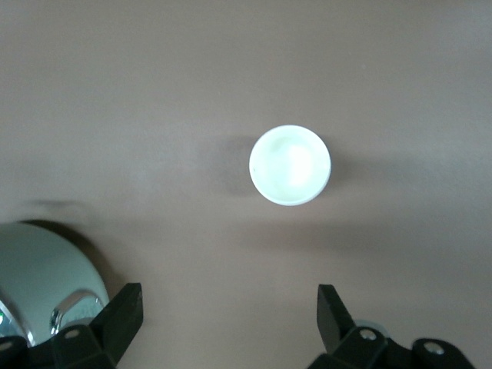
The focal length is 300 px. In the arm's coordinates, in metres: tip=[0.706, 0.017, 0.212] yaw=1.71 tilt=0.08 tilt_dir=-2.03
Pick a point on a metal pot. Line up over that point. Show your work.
Metal pot: at (39, 284)
Where the gripper would land: (252, 229)
Gap right in the image ≈ -0.209 m
Gap up in the image ≈ -0.037 m
Image right, in the arm's axes = (cos(yaw), sin(yaw)) = (cos(1.71), sin(1.71)) = (-0.139, 0.990)
Image up, in the arm's axes = (-sin(yaw), cos(yaw)) = (-0.990, -0.139)
Move = gap right · image right + gap up · image up = -0.209 · (-0.139, 0.990) + (-0.037) · (-0.990, -0.139) = (0.066, -0.202) m
Goal = tip + move = (0.706, 0.017) + (0.066, -0.202) = (0.772, -0.185) m
Length of the move = √(0.066² + (-0.202)²) = 0.213 m
Lined up already (within 0.02 m)? 0.213 ≥ 0.02, so no
